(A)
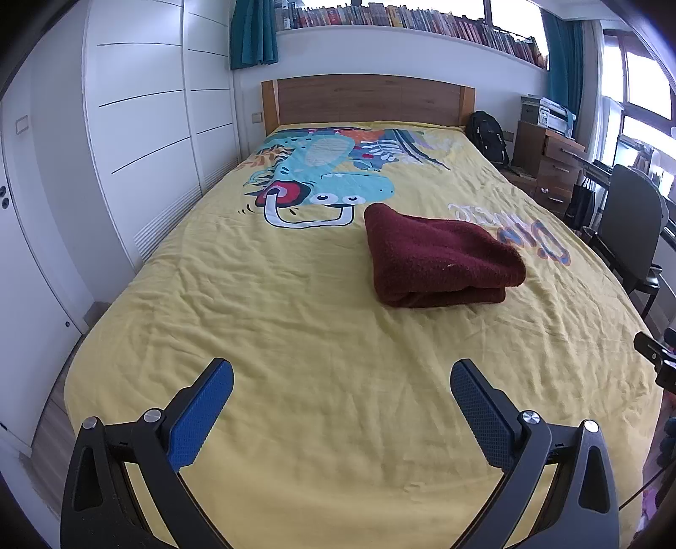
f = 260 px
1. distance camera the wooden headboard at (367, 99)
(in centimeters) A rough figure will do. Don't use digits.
one hundred forty-eight centimetres
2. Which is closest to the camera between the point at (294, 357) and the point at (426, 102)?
the point at (294, 357)
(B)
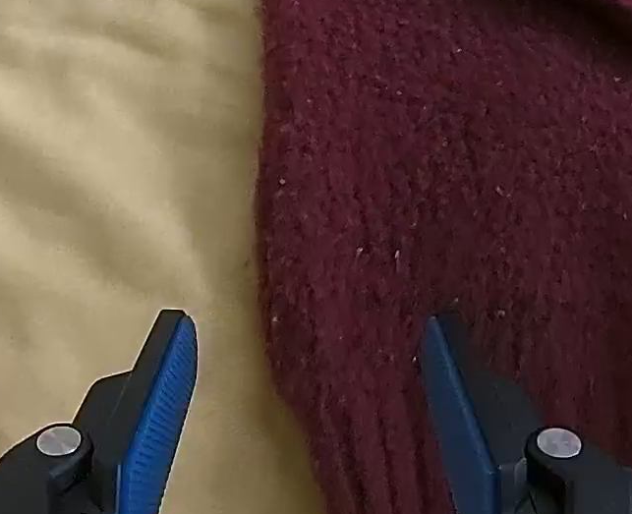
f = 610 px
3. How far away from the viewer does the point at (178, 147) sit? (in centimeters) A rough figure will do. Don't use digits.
eighteen centimetres
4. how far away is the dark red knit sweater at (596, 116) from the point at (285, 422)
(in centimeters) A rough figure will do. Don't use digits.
fourteen centimetres
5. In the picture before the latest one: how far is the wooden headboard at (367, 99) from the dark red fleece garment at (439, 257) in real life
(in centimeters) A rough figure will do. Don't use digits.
one hundred sixty-nine centimetres
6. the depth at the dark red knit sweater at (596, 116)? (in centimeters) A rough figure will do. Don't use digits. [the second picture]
nineteen centimetres
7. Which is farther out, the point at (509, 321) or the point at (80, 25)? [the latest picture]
the point at (80, 25)
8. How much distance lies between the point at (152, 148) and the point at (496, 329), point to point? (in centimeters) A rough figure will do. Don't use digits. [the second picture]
twelve centimetres
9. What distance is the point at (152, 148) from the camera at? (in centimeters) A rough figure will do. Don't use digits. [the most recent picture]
eighteen centimetres
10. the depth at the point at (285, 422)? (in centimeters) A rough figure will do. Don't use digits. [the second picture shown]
seventeen centimetres
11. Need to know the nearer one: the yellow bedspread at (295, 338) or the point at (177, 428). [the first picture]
the point at (177, 428)
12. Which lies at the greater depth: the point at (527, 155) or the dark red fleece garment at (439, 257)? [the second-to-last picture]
the point at (527, 155)
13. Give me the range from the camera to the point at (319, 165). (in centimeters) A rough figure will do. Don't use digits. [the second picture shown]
seventeen centimetres
